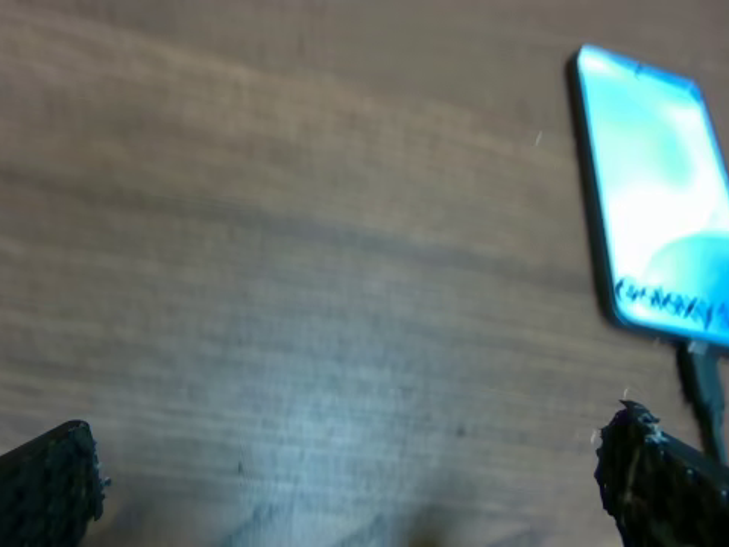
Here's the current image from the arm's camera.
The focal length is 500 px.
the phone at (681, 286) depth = 19.3 cm
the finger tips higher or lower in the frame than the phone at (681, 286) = Lower
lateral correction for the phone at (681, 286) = Right 13.6 cm
